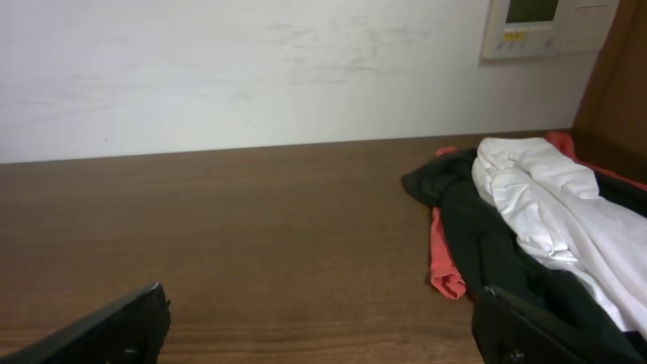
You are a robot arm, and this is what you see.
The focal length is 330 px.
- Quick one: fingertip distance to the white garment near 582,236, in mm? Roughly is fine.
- ~333 mm
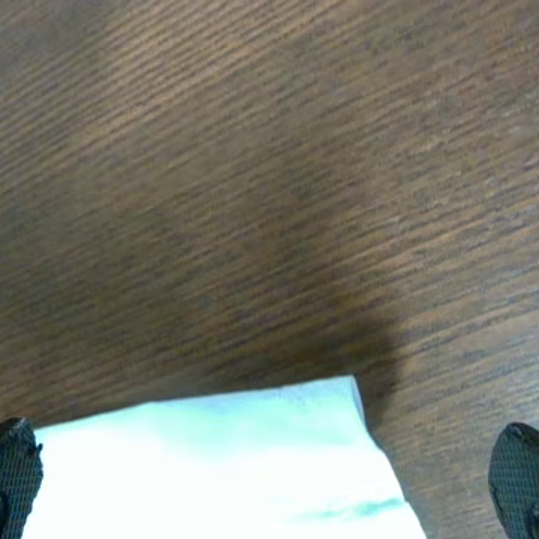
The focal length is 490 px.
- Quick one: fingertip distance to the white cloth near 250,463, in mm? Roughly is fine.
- ~48 mm
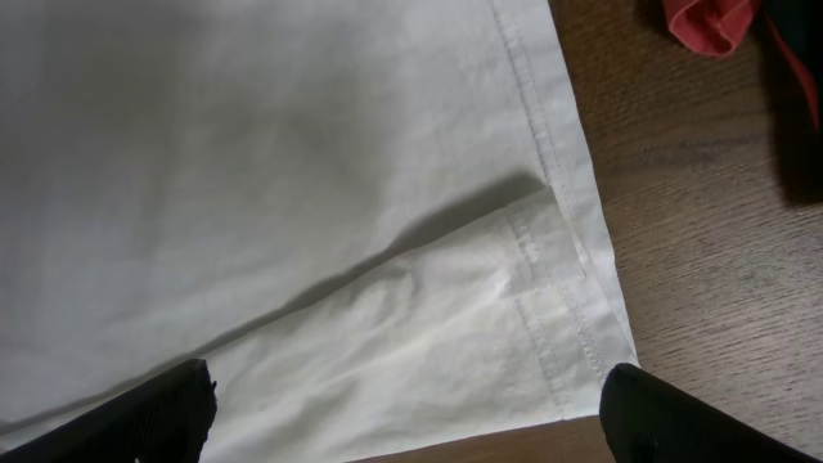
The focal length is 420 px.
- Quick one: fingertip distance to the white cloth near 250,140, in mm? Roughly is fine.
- ~162 mm
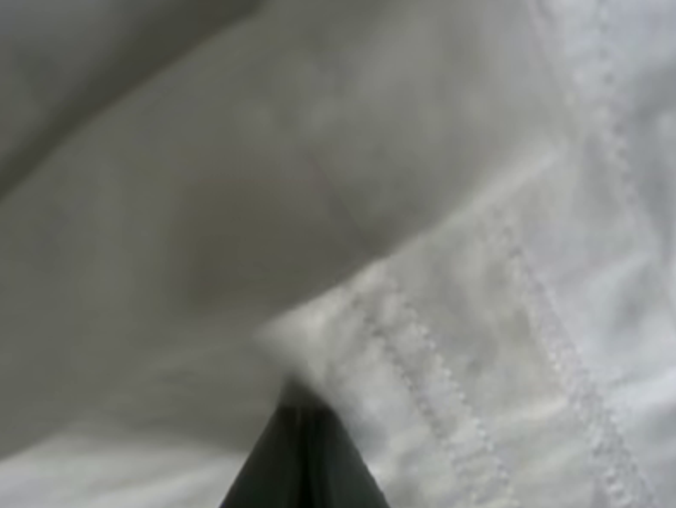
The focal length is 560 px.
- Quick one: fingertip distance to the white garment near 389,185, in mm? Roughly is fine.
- ~47 mm
